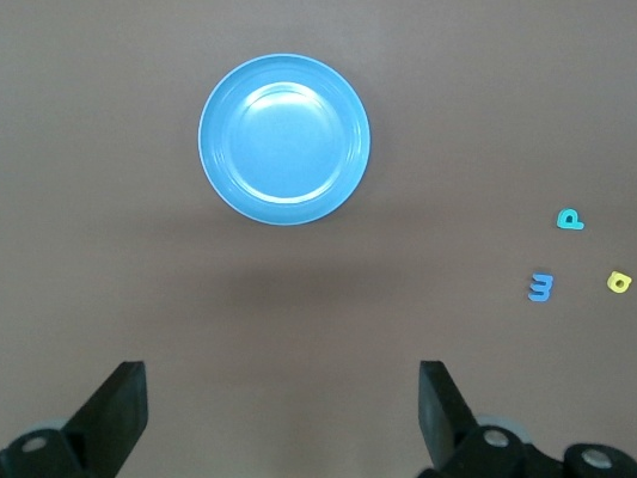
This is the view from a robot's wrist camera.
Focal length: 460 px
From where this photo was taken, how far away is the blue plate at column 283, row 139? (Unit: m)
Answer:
About 0.552 m.
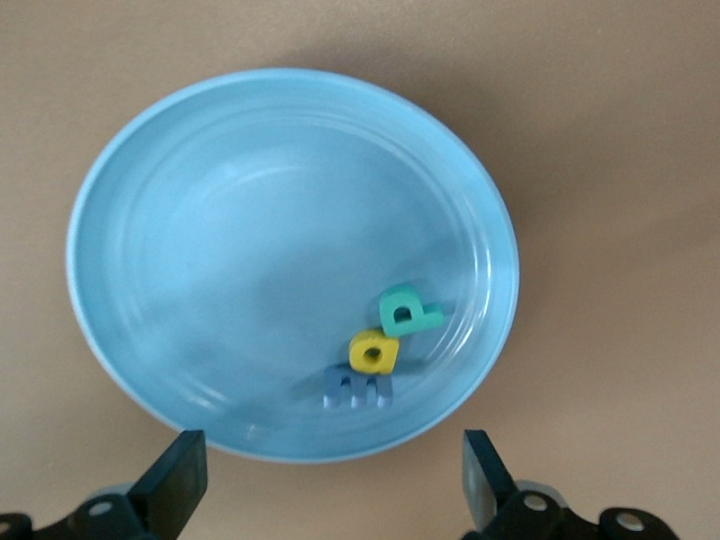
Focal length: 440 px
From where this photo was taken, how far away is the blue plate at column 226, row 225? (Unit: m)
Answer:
About 0.197 m.
